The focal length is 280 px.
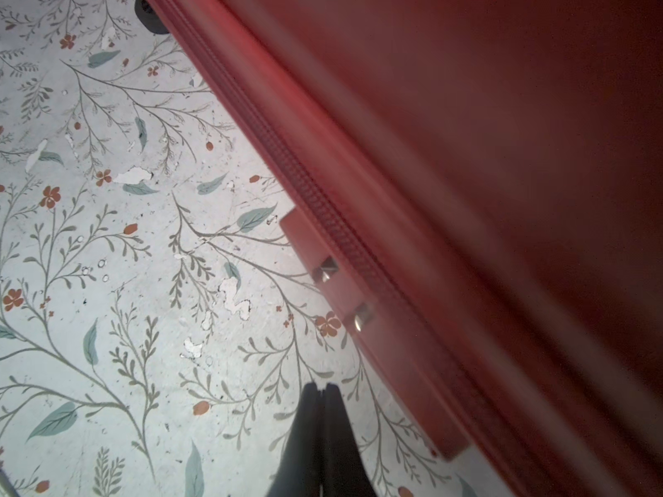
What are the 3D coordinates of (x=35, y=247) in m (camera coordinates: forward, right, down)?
(0.209, -0.234, -0.001)

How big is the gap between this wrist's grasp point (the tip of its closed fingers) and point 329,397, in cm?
1.1

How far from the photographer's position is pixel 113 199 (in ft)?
0.707

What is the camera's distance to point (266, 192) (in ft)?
0.684

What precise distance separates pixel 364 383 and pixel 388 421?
0.023 m

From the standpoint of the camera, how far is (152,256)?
7.91 inches

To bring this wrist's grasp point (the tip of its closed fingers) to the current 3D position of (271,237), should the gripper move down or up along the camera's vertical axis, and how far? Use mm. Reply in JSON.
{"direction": "up", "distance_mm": 57}

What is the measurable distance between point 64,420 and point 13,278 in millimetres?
113

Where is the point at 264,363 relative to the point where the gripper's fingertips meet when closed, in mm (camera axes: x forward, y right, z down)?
(81, -40, 19)

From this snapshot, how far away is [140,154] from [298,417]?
24.2 cm

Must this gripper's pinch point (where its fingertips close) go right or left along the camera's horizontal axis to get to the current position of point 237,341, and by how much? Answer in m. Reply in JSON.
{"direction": "left", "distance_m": 0.059}

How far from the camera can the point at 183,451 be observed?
166mm

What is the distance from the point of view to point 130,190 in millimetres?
217

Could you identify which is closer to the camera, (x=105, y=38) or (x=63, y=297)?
(x=63, y=297)

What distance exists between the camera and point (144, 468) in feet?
0.542

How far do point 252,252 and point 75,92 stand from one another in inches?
9.29

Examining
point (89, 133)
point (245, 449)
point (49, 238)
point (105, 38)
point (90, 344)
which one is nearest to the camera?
point (245, 449)

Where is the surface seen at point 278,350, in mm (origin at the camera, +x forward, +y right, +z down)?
(179, -34, 61)

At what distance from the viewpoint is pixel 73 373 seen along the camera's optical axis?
182 millimetres

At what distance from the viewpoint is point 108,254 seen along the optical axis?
0.669 ft

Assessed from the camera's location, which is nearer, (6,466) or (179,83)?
(6,466)

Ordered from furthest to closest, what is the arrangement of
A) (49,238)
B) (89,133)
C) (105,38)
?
(105,38), (89,133), (49,238)

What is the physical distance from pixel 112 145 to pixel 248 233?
0.150 m

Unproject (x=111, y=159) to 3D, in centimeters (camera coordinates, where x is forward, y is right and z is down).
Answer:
(22.6, -18.6, -7.0)

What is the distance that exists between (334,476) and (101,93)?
33.5cm

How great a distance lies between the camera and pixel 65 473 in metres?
0.167

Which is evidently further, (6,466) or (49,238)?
(49,238)
